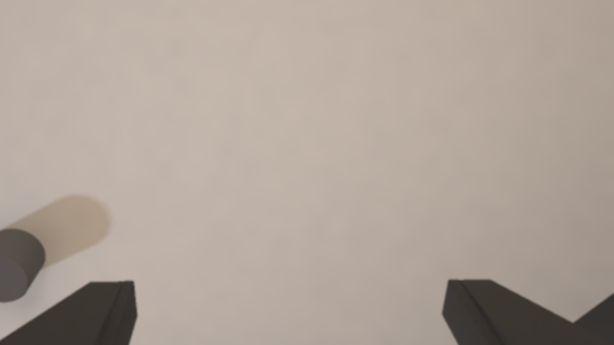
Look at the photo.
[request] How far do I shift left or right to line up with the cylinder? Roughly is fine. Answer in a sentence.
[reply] To line the gripper up with the cylinder, it needs to move 5 inches to the left.
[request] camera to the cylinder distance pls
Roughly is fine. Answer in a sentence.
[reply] Along the camera's viewing axis, the cylinder is 8 inches out.
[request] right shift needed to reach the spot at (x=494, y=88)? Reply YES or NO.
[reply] YES.
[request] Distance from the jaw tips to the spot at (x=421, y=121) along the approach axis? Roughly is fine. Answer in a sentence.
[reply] Along the tool axis, the spot at (x=421, y=121) sits beyond the tool tip by 5 inches.
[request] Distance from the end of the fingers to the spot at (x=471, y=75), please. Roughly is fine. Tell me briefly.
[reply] The spot at (x=471, y=75) sits 6 inches from the gripper's fingertips.
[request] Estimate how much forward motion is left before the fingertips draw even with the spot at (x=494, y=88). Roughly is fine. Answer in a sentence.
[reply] Ignoring sideways offset, the spot at (x=494, y=88) is ahead of the fingertips along the gripper's axis by 5 inches.
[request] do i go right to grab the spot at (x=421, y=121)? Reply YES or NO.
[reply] YES.
